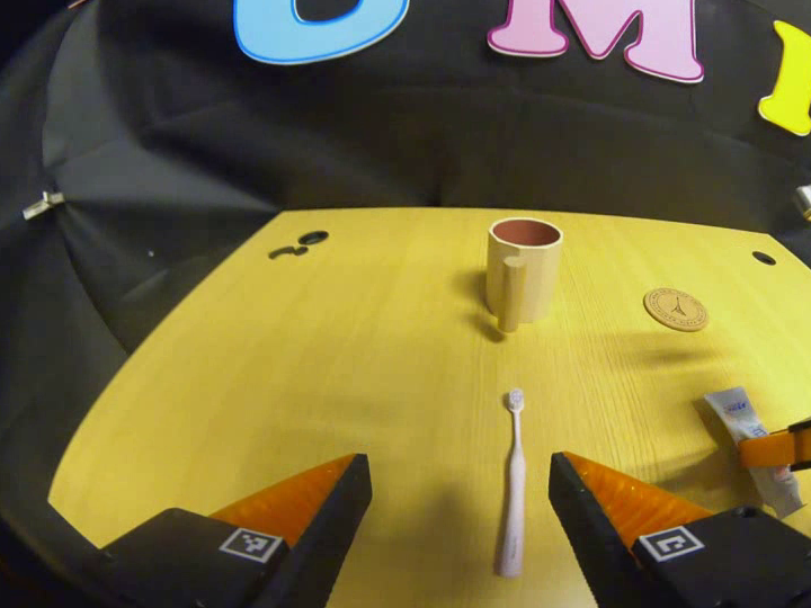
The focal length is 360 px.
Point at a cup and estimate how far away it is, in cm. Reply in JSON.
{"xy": [513, 300], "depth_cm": 32.3}
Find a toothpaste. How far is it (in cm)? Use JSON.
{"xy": [733, 401], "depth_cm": 25.1}
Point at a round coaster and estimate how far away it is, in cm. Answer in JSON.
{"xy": [673, 307], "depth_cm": 39.1}
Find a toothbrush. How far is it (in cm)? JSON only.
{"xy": [513, 398], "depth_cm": 28.5}
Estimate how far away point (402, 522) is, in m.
0.193
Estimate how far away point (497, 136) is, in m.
0.500
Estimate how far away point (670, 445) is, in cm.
23.8
